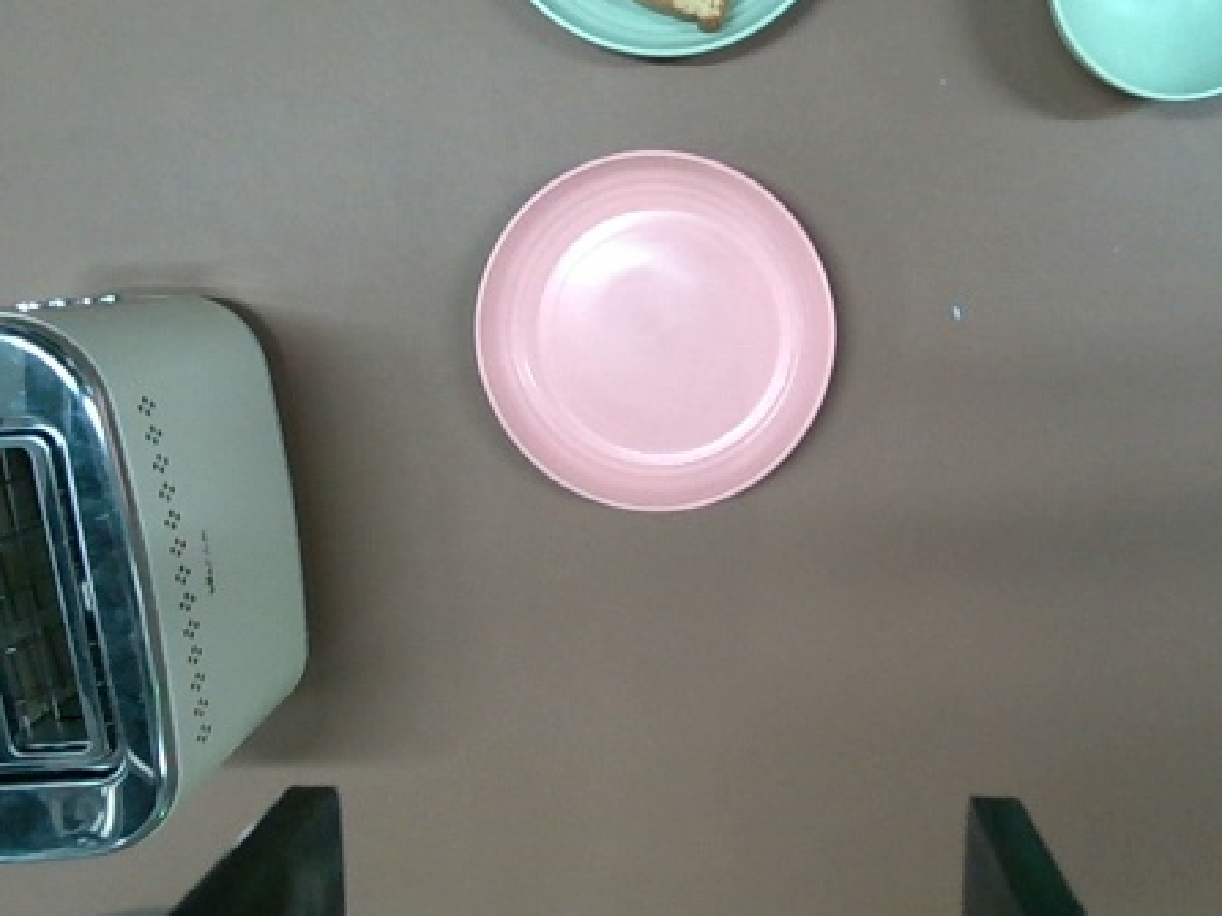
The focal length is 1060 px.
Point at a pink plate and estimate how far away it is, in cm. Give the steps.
Pixel: (654, 307)
Endpoints: (477, 330), (835, 330)
Apparent span = 835 - 477 = 358 px
True span ≈ 20.1 cm
Distance = focal length * true span / apparent span = 1060 * 20.1 / 358 = 59.5 cm
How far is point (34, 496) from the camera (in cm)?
46.2
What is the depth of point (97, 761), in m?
0.48
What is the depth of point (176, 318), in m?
0.54
